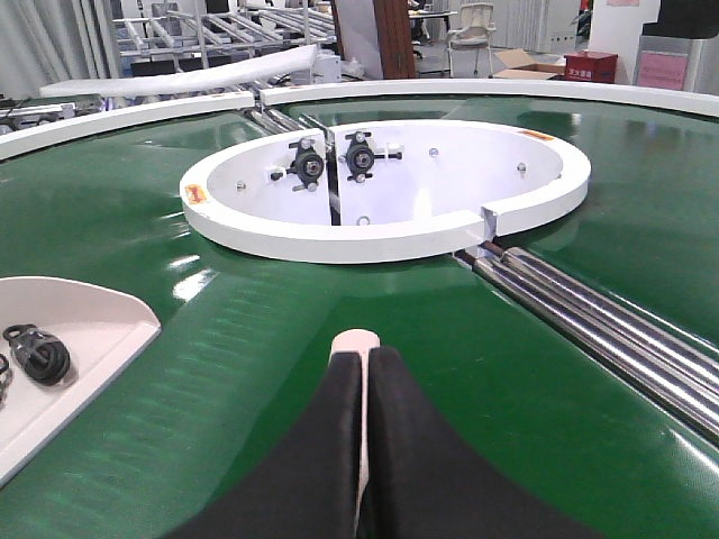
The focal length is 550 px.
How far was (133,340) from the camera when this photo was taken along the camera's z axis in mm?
534

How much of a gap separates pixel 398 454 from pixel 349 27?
241.8 cm

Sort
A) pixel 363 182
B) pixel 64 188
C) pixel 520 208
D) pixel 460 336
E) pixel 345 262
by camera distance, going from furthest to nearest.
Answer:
pixel 363 182 → pixel 64 188 → pixel 520 208 → pixel 345 262 → pixel 460 336

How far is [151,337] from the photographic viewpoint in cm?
54.3

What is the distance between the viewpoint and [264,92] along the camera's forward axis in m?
1.600

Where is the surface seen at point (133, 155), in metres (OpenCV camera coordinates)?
(-0.478, -0.199, 1.174)

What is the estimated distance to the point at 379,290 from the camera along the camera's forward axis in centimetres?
60.9

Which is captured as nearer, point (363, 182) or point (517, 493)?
point (517, 493)

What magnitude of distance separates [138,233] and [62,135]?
2.188 ft

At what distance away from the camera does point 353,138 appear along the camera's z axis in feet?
3.774

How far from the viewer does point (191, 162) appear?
3.641 feet

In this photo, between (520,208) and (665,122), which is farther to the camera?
(665,122)

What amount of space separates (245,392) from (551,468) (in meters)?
0.243

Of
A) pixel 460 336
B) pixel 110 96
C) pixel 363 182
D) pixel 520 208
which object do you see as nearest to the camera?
pixel 460 336

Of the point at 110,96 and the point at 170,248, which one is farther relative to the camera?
the point at 110,96

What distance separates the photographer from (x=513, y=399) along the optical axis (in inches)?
17.50

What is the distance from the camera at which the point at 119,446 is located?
419mm

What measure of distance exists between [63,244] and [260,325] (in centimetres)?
37.9

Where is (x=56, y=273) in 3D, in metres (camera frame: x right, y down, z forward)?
(-0.372, 0.029, 0.686)

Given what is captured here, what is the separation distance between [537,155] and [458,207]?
0.707 feet

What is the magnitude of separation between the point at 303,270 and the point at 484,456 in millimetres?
328

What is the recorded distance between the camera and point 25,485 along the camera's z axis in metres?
0.390

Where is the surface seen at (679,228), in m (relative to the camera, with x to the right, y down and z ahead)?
(0.410, -0.028, 0.723)
